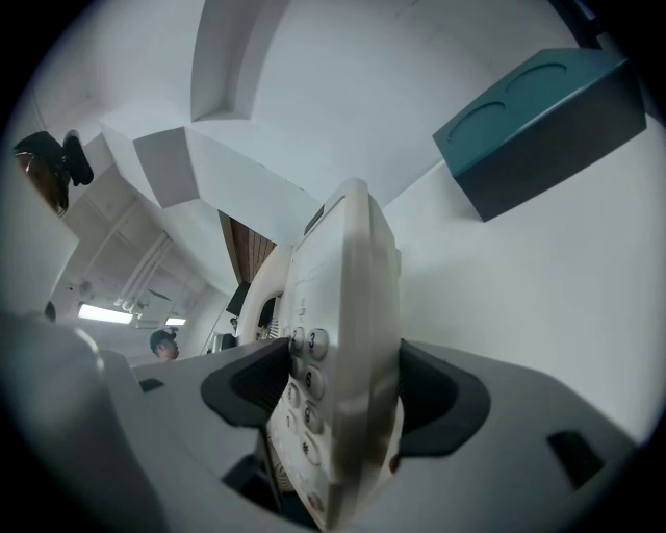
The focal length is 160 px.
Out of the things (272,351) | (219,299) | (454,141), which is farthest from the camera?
(219,299)

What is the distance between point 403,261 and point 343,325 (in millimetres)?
197

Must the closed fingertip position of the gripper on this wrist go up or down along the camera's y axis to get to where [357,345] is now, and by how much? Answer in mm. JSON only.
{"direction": "up", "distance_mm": 20}

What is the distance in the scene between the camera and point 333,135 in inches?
11.17

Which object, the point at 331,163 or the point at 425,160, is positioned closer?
the point at 425,160

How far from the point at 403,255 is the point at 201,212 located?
1.224 meters

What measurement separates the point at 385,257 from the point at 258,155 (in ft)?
1.569

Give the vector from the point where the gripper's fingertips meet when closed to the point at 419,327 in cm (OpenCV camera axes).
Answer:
(9.7, 1.4, 4.2)

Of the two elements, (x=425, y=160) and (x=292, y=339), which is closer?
(x=292, y=339)

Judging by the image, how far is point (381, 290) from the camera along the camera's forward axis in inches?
3.08

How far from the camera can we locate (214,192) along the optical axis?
21.40 inches

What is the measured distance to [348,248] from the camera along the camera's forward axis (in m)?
0.077

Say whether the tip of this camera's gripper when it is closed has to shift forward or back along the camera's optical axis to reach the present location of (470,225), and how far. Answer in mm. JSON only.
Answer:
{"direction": "forward", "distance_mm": 36}

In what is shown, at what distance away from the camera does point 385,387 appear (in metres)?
0.062

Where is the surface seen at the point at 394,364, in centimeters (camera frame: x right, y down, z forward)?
(3.1, 5.2, 7.0)

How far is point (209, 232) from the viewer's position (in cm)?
104.7

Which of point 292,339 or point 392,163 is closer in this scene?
point 292,339

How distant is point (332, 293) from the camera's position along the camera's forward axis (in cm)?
7.5

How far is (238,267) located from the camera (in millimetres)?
1841

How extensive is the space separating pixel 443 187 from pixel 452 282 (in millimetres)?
171

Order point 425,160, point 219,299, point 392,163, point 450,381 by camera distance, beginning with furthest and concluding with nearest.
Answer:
point 219,299 → point 392,163 → point 425,160 → point 450,381

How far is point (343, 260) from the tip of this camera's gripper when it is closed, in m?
0.064

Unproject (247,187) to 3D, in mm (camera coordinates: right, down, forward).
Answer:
(-306, -266, 478)

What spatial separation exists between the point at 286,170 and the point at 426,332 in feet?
1.539

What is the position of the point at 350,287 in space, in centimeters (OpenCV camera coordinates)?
(0.7, 1.0, 6.8)

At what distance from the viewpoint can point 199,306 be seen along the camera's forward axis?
376.8 centimetres

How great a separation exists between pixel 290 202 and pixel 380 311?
49.2 cm
